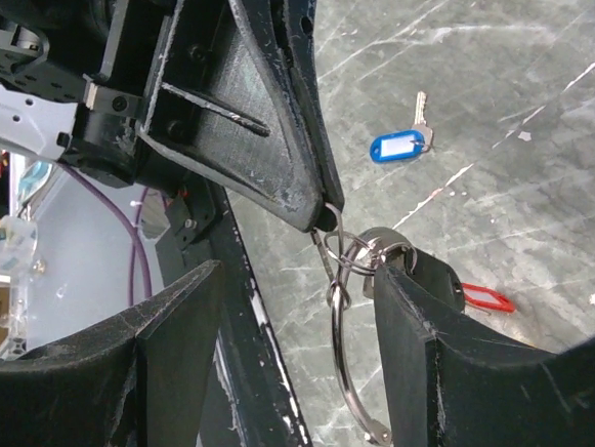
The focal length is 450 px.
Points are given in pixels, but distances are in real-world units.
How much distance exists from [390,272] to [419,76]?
0.27 metres

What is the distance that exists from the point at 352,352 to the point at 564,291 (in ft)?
0.50

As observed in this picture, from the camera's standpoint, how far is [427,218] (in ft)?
1.05

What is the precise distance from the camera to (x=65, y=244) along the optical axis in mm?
750

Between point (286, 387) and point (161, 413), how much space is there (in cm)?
29.5

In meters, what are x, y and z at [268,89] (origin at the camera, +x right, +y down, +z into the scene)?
(-0.009, -0.044, 0.146)

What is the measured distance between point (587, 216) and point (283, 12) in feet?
0.69

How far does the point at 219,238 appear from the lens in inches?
18.72

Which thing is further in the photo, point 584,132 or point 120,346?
point 584,132

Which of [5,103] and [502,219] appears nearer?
[502,219]

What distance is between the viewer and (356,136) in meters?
0.38

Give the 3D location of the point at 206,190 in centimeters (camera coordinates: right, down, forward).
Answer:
(-10.1, -3.7, 49.8)

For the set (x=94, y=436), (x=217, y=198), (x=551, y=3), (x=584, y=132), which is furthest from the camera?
(x=217, y=198)

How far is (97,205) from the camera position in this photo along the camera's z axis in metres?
0.70

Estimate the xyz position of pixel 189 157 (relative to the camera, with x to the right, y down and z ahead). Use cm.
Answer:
(-4.0, -2.5, 16.7)

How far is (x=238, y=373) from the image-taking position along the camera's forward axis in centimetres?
40.7

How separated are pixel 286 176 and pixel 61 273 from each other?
69.9 centimetres

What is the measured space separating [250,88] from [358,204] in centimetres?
22.1

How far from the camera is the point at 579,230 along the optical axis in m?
0.25

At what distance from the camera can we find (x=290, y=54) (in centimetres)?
15.8

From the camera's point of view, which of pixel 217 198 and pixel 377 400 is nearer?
pixel 377 400

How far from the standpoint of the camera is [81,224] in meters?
0.73

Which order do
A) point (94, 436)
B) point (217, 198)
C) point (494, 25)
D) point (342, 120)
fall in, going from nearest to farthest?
point (94, 436)
point (494, 25)
point (342, 120)
point (217, 198)
